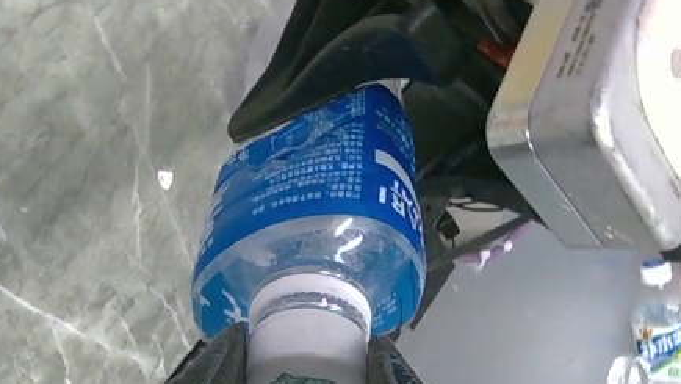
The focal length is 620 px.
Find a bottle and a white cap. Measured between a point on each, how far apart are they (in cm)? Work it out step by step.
Bottle: at (310, 257), depth ≈ 15.2 cm
White cap: at (306, 353), depth ≈ 13.2 cm
Gap across the image ≈ 2.1 cm
Depth gap = 15.2 − 13.2 = 2.0 cm
Total distance = √(gap across the image² + depth gap²) = √(2.1² + 2.0²) = 2.9 cm
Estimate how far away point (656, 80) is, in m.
0.100
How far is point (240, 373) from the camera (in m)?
0.125
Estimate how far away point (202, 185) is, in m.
0.323
